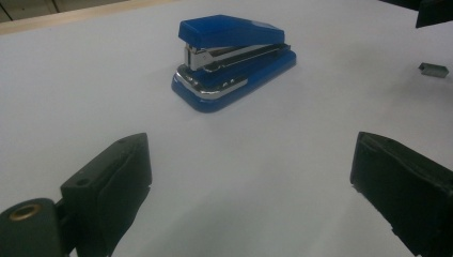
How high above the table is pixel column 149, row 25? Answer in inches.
It's 0.0 inches up.

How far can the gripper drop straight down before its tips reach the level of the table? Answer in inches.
The tips are 1.8 inches up.

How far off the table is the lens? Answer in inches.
It's 5.2 inches up.

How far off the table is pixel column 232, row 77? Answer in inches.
Its height is 0.6 inches.

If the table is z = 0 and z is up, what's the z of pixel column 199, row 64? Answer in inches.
It's 1.3 inches up.

